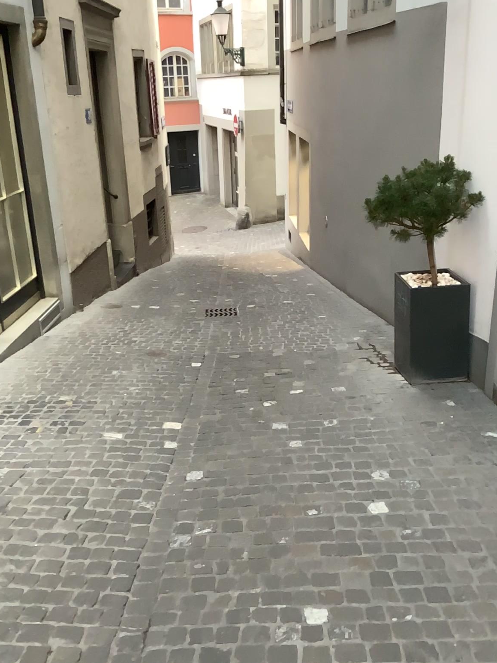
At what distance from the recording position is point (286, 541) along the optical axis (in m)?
2.84

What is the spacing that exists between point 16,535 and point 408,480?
1.82 m

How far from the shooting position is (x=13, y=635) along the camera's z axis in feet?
7.58

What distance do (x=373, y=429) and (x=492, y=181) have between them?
1622mm

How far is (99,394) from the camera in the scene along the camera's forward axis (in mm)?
4751

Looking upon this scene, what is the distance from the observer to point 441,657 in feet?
6.94

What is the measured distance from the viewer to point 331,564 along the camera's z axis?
8.70 ft

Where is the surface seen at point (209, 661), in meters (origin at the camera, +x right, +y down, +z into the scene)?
(-0.12, 1.05, 2.17)

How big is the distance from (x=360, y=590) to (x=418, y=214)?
277cm

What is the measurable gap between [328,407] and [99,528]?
1.89m

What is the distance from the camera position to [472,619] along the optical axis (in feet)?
7.51

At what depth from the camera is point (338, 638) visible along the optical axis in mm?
2229

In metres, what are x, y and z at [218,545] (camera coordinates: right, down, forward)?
(-0.12, 0.89, 2.84)

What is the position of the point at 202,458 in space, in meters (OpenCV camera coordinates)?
(-0.25, 0.69, 3.73)

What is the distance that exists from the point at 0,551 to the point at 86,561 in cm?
38

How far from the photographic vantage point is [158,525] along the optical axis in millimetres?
3017

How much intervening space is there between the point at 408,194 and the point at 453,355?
1.15 metres

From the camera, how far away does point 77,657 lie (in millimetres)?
2209
